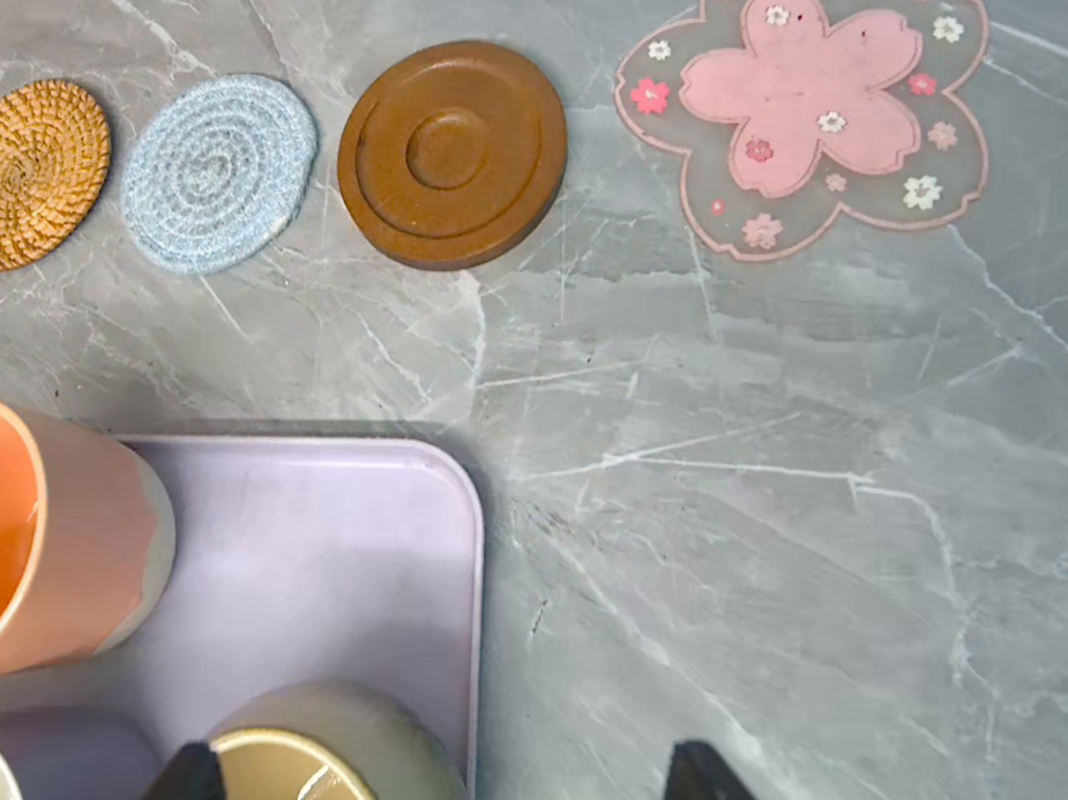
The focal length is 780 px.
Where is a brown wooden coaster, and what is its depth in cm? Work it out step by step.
Location: (456, 135)
Opposite edges: (338, 155), (566, 155)
Apparent size = 566 - 338 = 228 px
Real size: about 10.9 cm
Distance from the camera = focal length * real size / apparent size = 780 * 10.9 / 228 = 37.3 cm
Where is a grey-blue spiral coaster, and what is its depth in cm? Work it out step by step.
Location: (225, 149)
Opposite edges: (135, 241), (302, 105)
Apparent size = sqrt((302 - 135)^2 + (241 - 105)^2) = 215 px
Real size: about 10.7 cm
Distance from the camera = focal length * real size / apparent size = 780 * 10.7 / 215 = 38.8 cm
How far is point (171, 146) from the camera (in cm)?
40.9
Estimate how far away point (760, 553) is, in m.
0.293
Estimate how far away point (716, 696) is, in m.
0.282
